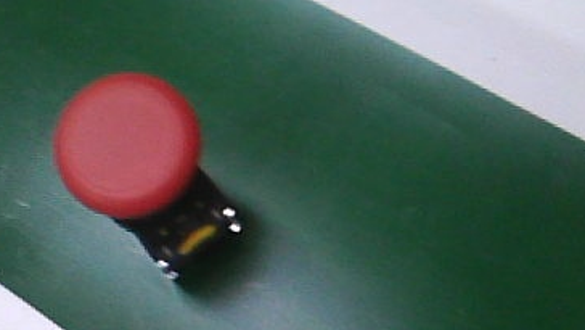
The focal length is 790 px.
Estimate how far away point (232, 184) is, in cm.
27.3
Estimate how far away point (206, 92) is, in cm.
28.5
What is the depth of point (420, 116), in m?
0.27
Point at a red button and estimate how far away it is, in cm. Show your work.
Location: (127, 139)
Edge pixels: (55, 145), (200, 145)
Apparent span = 200 - 55 = 145 px
Physical span: about 3.7 cm
Depth = focal length * physical span / apparent span = 790 * 3.7 / 145 = 20.2 cm
